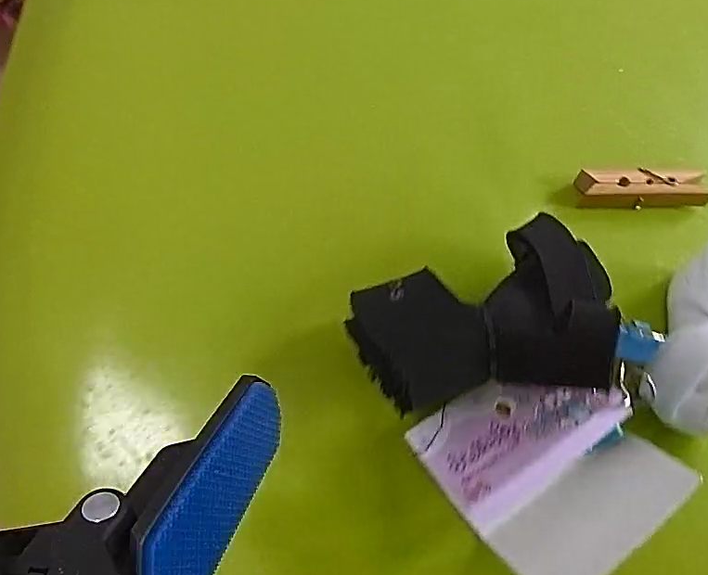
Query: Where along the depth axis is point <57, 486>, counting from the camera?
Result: 6.9 in
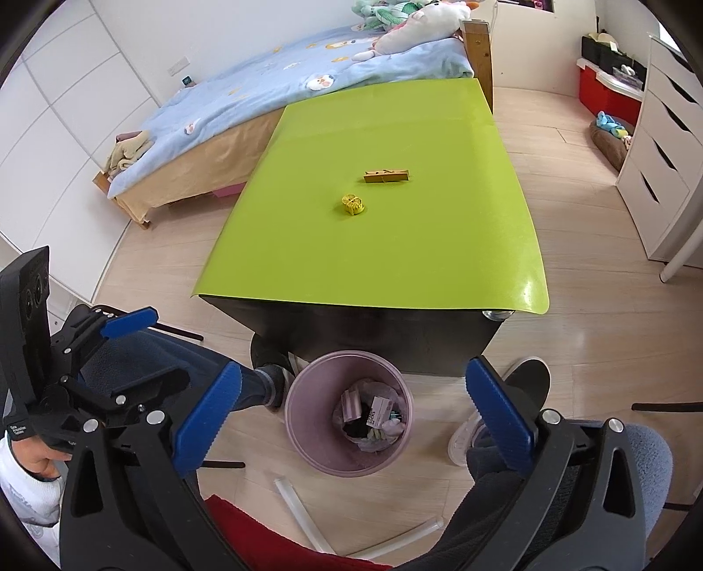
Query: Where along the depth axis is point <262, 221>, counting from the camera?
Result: 14.8 in
